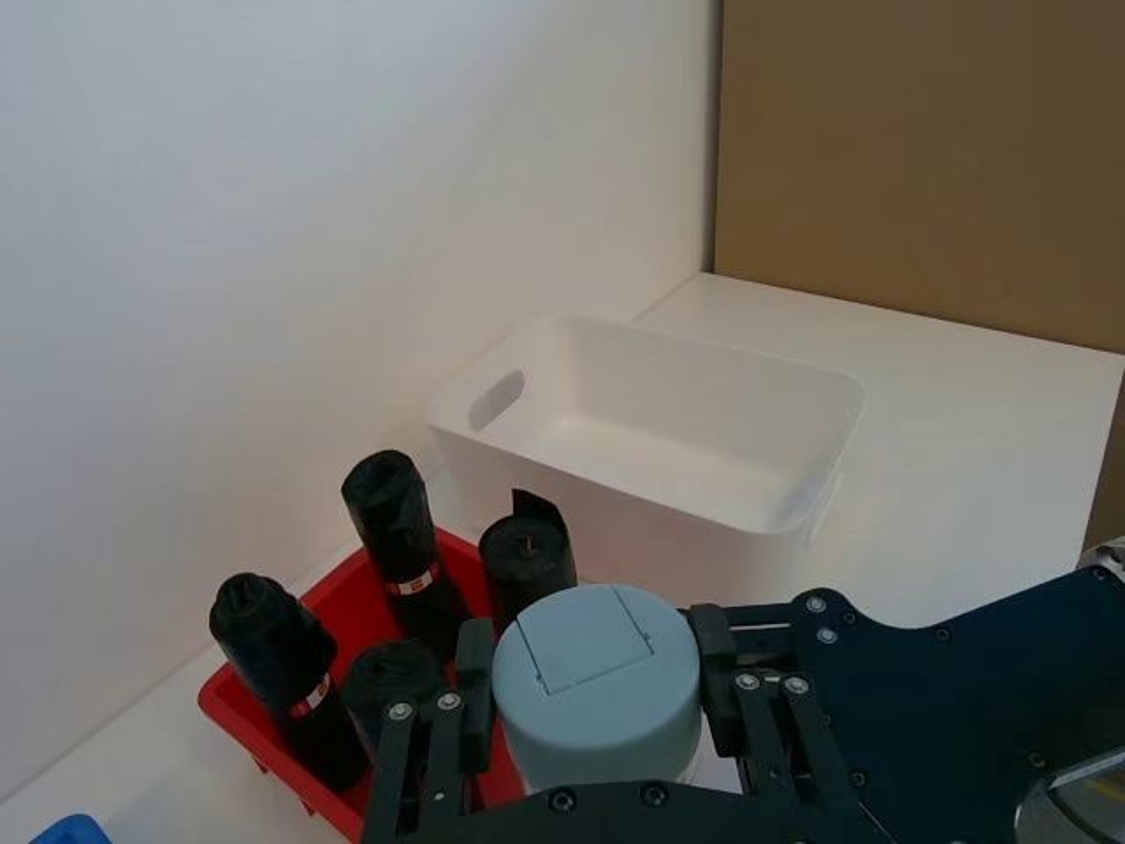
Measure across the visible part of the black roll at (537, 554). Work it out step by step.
True span: about 4.2 cm
Endpoints: (484, 566), (570, 548)
Apparent span = sqrt((570 - 484)^2 + (566 - 548)^2) = 88 px
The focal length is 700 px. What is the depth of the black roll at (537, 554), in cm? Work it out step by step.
Distance from the camera = focal length * true span / apparent span = 700 * 4.2 / 88 = 33.4 cm
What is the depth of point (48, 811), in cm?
42.3
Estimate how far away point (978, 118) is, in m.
0.71
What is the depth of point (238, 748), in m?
0.45
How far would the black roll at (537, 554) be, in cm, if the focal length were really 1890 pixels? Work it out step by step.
Distance from the camera = focal length * true span / apparent span = 1890 * 4.2 / 88 = 90.2 cm
